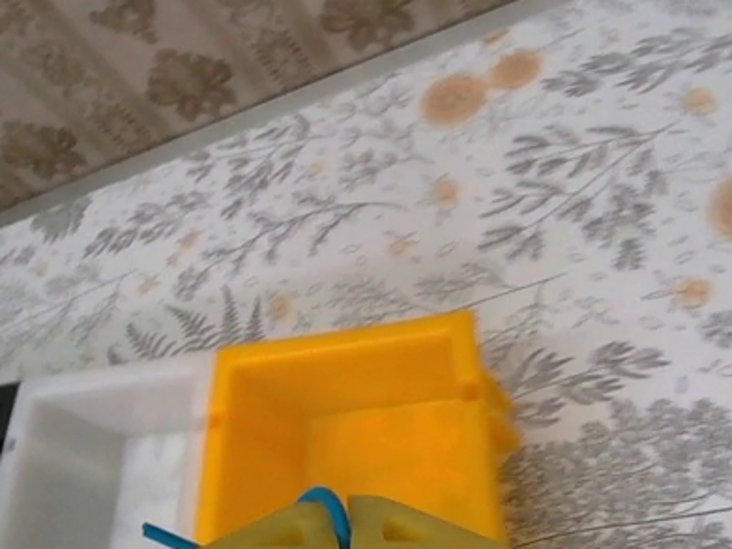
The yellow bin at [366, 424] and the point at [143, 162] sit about 301 mm from each other.
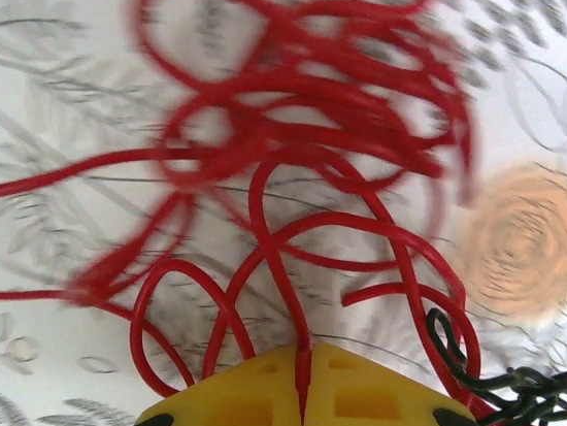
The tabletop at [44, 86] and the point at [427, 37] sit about 78 mm from each other.
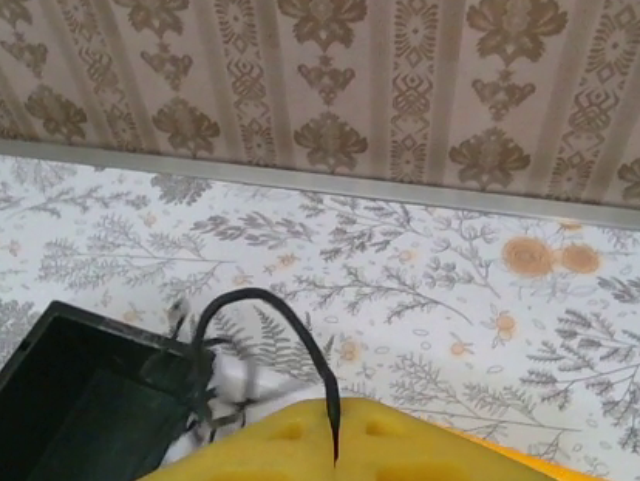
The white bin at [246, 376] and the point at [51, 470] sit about 139 mm from each other.
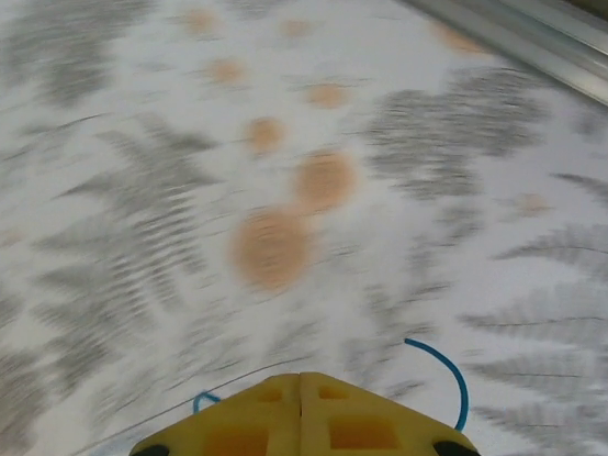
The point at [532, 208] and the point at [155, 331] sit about 186 mm from each other.
